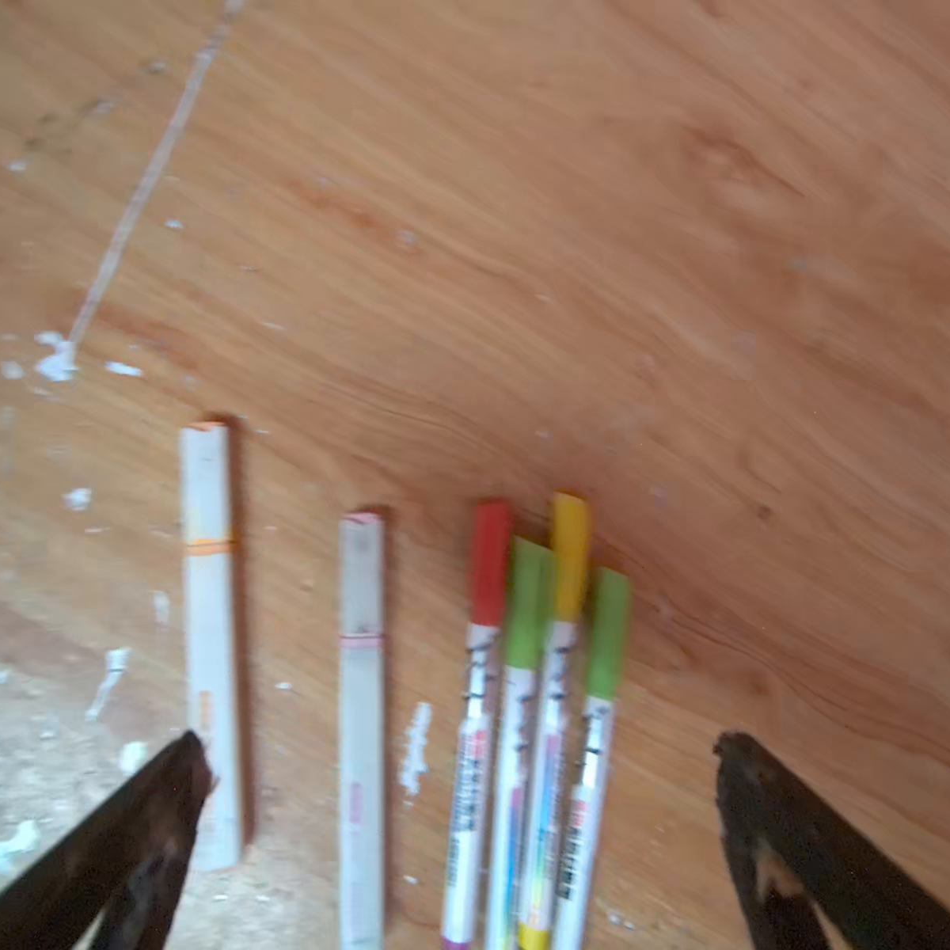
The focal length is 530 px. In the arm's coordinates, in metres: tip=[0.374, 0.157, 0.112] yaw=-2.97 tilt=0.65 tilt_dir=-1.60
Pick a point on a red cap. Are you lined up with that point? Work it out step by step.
Red cap: at (495, 522)
Going straight down, the gripper lands at: (414, 660)
Offset right in the picture ≈ 0.028 m
Offset up in the picture ≈ 0.046 m
Picture right, in the arm's axes = (cos(yaw), sin(yaw)) = (cos(-2.97), sin(-2.97)) = (-0.985, -0.171)
Picture up, in the arm's axes = (-sin(yaw), cos(yaw)) = (0.171, -0.985)
Move = offset right · picture right + offset up · picture up = 0.028 · (-0.985, -0.171) + 0.046 · (0.171, -0.985) = (-0.020, -0.050) m
Target = tip + move = (0.374, 0.157) + (-0.020, -0.050) = (0.354, 0.107) m
Length of the move = √((-0.020)² + (-0.050)²) = 0.054 m
Lined up (within 0.02 m)? 0.054 ≥ 0.02, so no
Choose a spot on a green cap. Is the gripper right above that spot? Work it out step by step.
Green cap: at (612, 585)
Going straight down, the gripper lands at: (414, 660)
Offset right in the picture ≈ 0.070 m
Offset up in the picture ≈ 0.024 m
Picture right, in the arm's axes = (cos(yaw), sin(yaw)) = (cos(-2.97), sin(-2.97)) = (-0.985, -0.171)
Picture up, in the arm's axes = (-sin(yaw), cos(yaw)) = (0.171, -0.985)
Move = offset right · picture right + offset up · picture up = 0.070 · (-0.985, -0.171) + 0.024 · (0.171, -0.985) = (-0.065, -0.036) m
Target = tip + move = (0.374, 0.157) + (-0.065, -0.036) = (0.309, 0.121) m
Length of the move = √((-0.065)² + (-0.036)²) = 0.074 m
Lined up (within 0.02 m)? 0.074 ≥ 0.02, so no
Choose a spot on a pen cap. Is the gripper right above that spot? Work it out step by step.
Pen cap: at (569, 509)
Going straight down, the gripper lands at: (414, 660)
Offset right in the picture ≈ 0.055 m
Offset up in the picture ≈ 0.050 m
Picture right, in the arm's axes = (cos(yaw), sin(yaw)) = (cos(-2.97), sin(-2.97)) = (-0.985, -0.171)
Picture up, in the arm's axes = (-sin(yaw), cos(yaw)) = (0.171, -0.985)
Move = offset right · picture right + offset up · picture up = 0.055 · (-0.985, -0.171) + 0.050 · (0.171, -0.985) = (-0.046, -0.059) m
Target = tip + move = (0.374, 0.157) + (-0.046, -0.059) = (0.328, 0.098) m
Length of the move = √((-0.046)² + (-0.059)²) = 0.075 m
Lined up (within 0.02 m)? 0.075 ≥ 0.02, so no
